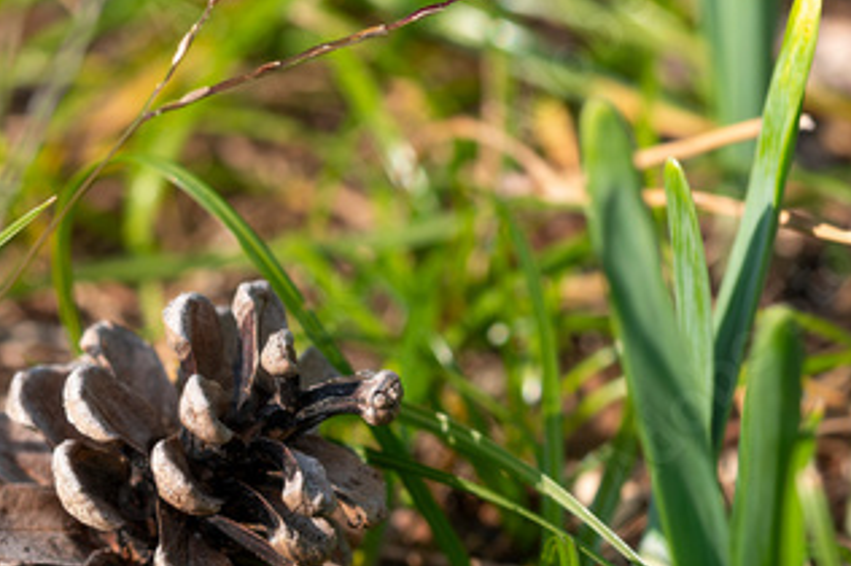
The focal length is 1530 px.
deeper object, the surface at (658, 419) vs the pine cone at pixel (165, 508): The pine cone at pixel (165, 508).
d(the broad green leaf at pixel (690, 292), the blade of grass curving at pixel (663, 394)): 20 mm.
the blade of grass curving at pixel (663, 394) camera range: 160 mm.
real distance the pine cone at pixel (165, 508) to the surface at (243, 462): 12 mm.
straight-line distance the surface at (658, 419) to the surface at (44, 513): 81 mm.
